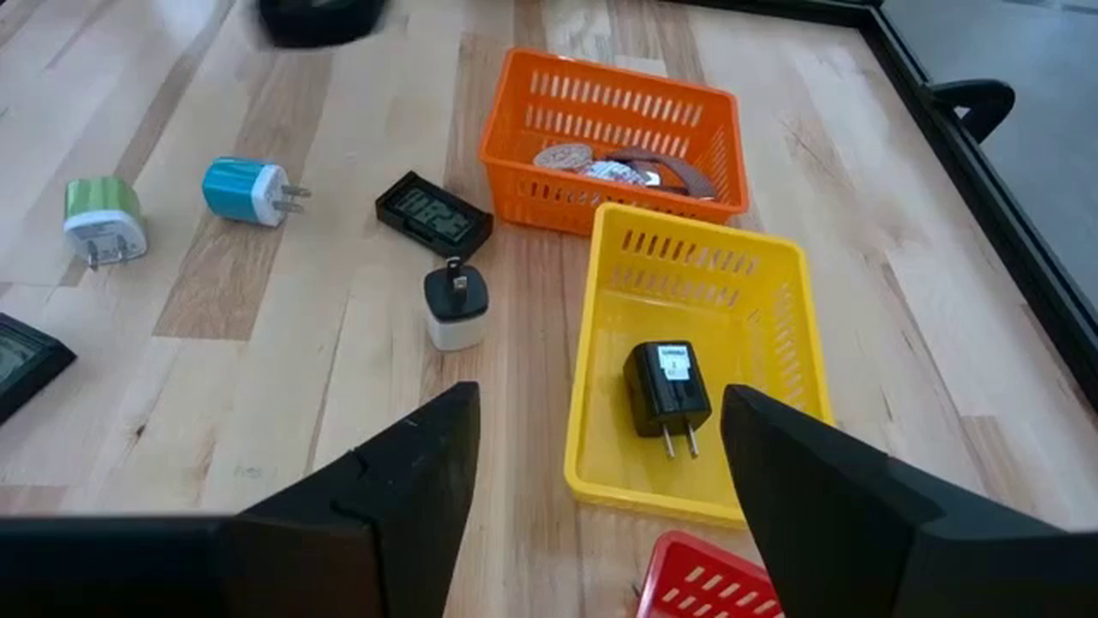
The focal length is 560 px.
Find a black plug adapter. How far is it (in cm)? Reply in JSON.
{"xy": [669, 400], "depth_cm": 25.9}
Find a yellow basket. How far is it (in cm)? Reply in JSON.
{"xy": [695, 282], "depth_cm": 32.2}
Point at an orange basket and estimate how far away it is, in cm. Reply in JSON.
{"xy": [570, 102], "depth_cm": 37.9}
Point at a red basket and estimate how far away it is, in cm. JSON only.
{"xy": [704, 584], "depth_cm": 21.2}
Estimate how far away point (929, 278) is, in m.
0.38
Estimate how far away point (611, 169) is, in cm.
33.5
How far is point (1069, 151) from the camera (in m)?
2.06
